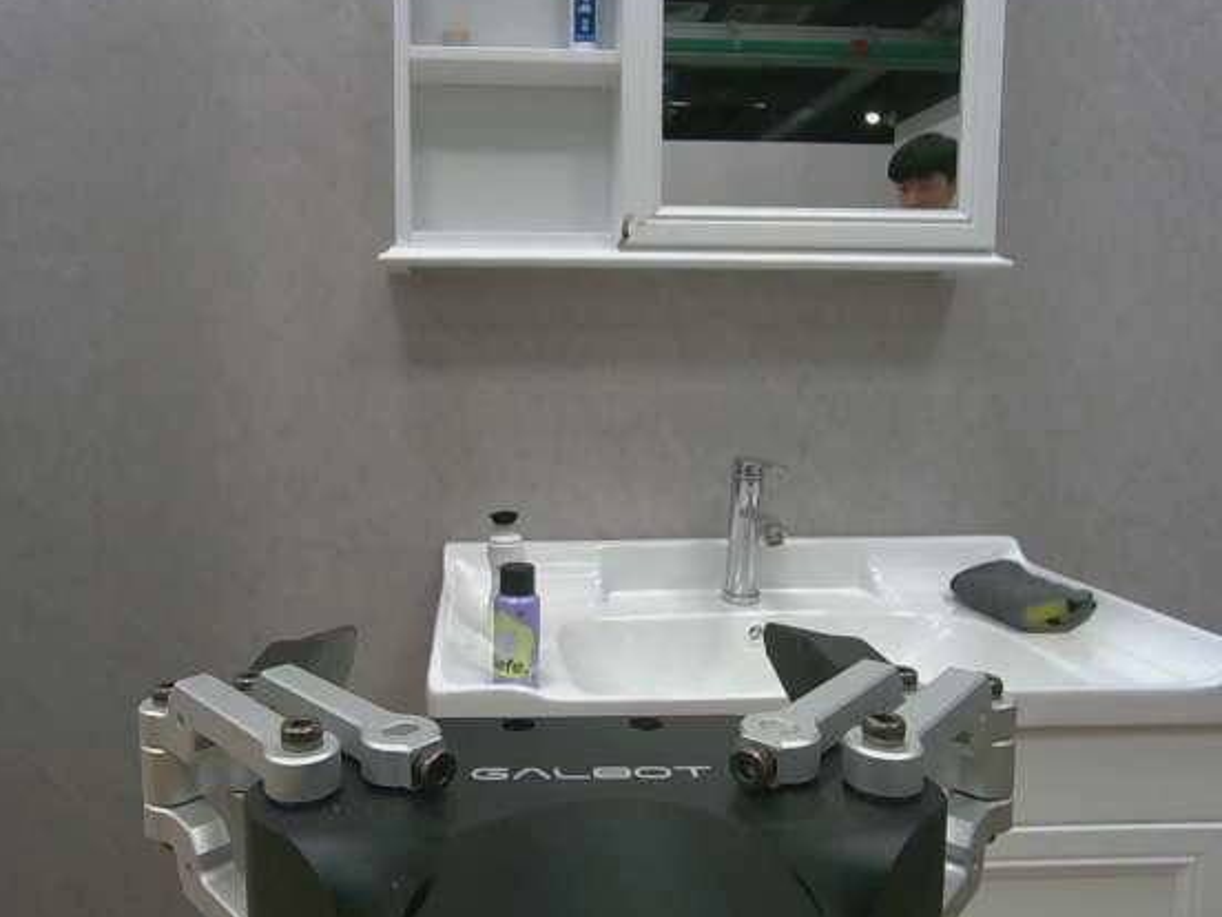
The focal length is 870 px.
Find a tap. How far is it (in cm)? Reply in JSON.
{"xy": [751, 530], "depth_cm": 112.0}
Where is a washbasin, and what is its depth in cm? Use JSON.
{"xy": [669, 656], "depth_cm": 108.0}
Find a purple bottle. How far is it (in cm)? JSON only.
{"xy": [514, 621], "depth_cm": 80.9}
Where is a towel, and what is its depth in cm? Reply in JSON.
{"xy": [1019, 594], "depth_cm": 104.0}
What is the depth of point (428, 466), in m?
1.176
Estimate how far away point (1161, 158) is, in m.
1.199
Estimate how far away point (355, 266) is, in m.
1.145
